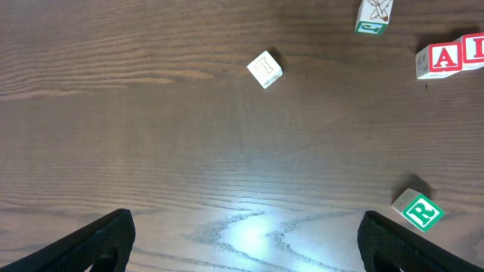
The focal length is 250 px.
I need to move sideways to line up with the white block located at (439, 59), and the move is 199 mm right.
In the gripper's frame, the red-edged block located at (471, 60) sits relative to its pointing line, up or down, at 33 mm up.
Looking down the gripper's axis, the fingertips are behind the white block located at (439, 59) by 186 mm.
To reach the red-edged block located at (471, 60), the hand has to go right.
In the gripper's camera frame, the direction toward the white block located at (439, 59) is up.
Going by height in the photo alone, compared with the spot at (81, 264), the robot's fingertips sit higher.
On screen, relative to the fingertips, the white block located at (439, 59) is higher.
